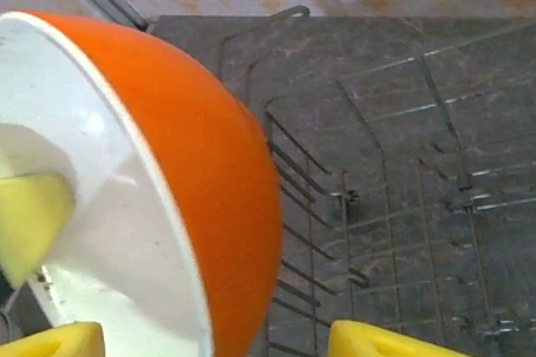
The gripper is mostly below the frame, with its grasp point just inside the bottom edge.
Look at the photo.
> Camera view: the orange bowl seen at (164, 258) left or right of the gripper? Reply in plain English.
Left!
> Please report the distance between the lens and the orange bowl seen at (164, 258). Reply in plain English.
Its depth is about 18.0 centimeters.
